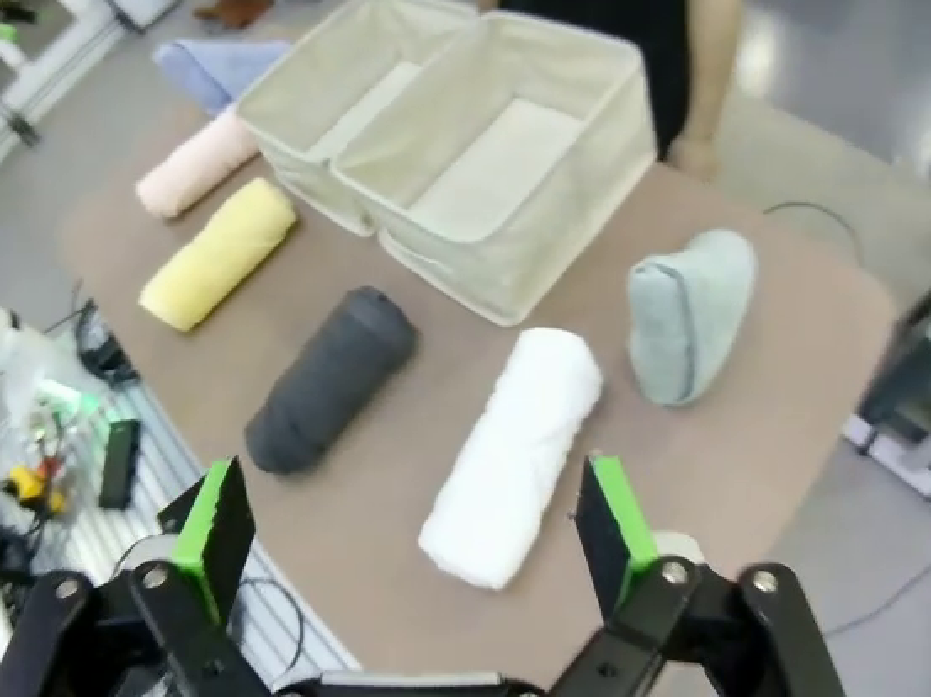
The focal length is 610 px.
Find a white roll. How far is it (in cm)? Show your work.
Location: (516, 453)
Edge pixels: (458, 576), (574, 333)
Span in the image = sqrt((574 - 458)^2 + (576 - 333)^2) = 269 px
Real span: about 21.9 cm
Distance = focal length * real span / span in the image = 610 * 21.9 / 269 = 49.7 cm
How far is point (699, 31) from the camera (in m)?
0.64
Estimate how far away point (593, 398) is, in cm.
50.1
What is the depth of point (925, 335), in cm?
87.6
